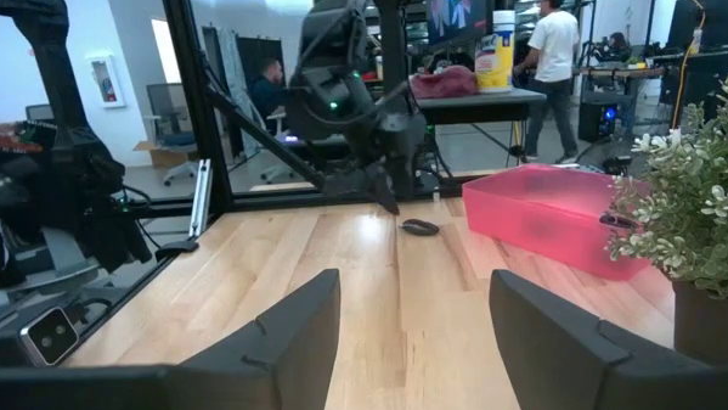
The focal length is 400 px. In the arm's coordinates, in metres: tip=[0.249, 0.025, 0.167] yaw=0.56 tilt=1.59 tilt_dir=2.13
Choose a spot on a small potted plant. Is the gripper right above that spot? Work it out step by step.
Small potted plant: at (703, 211)
Where the gripper would land: below the picture
Gap right in the picture ≈ 0.177 m
Gap up in the picture ≈ 0.123 m
Picture right, in the arm's axes = (cos(yaw), sin(yaw)) = (cos(0.56), sin(0.56)) = (0.847, 0.531)
Picture up, in the arm's axes = (-sin(yaw), cos(yaw)) = (-0.531, 0.847)
Move = gap right × picture right + gap up × picture up = 0.177 × (0.847, 0.531) + 0.123 × (-0.531, 0.847) = (0.085, 0.198) m
Target = tip + move = (0.249, 0.025) + (0.085, 0.198) = (0.334, 0.223) m
Distance to move = √(0.085² + 0.198²) = 0.215 m
Lined up (within 0.02 m)? 0.215 ≥ 0.02, so no
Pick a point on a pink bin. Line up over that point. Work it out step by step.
Pink bin: at (508, 198)
Where the gripper would land: below the picture
Gap right in the picture ≈ 0.150 m
Gap up in the picture ≈ 0.404 m
Picture right, in the arm's axes = (cos(yaw), sin(yaw)) = (cos(0.56), sin(0.56)) = (0.847, 0.531)
Picture up, in the arm's axes = (-sin(yaw), cos(yaw)) = (-0.531, 0.847)
Move = gap right × picture right + gap up × picture up = 0.150 × (0.847, 0.531) + 0.404 × (-0.531, 0.847) = (-0.087, 0.422) m
Target = tip + move = (0.249, 0.025) + (-0.087, 0.422) = (0.162, 0.447) m
Distance to move = √((-0.087)² + 0.422²) = 0.431 m
Lined up before moving (within 0.02 m)? 0.431 ≥ 0.02, so no
